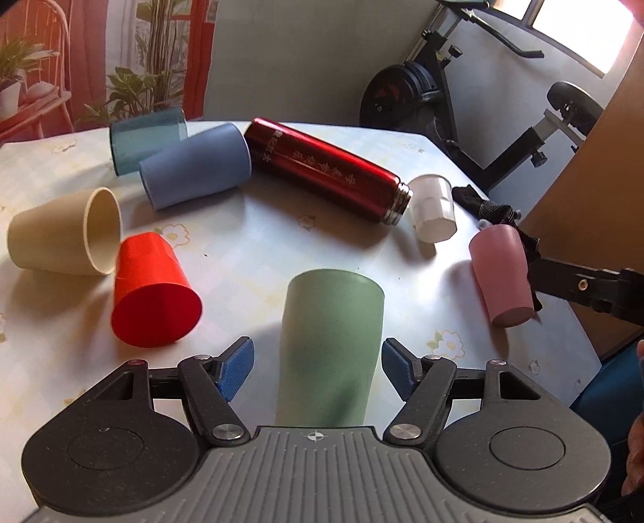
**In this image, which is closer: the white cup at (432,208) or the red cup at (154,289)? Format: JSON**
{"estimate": "red cup"}

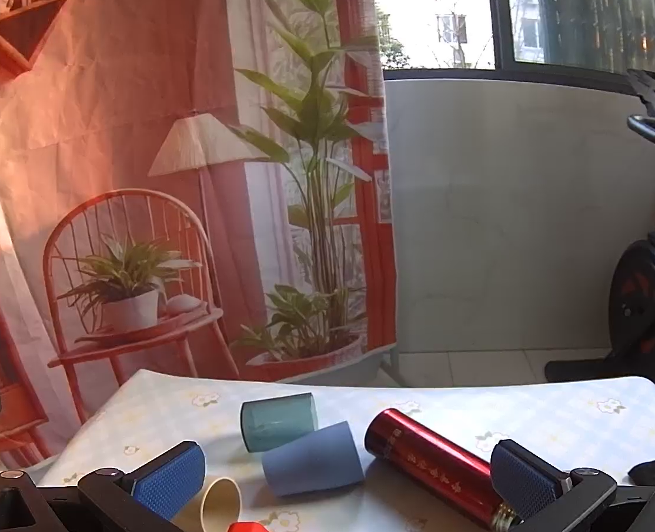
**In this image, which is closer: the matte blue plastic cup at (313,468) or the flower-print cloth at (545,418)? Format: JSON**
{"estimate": "matte blue plastic cup"}

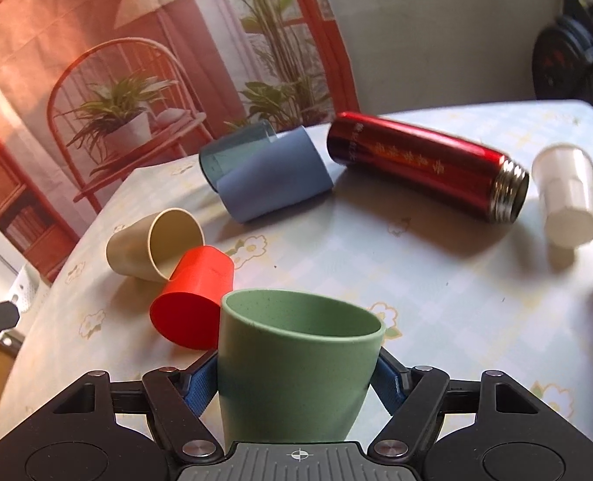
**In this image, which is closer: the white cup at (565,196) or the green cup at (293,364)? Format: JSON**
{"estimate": "green cup"}

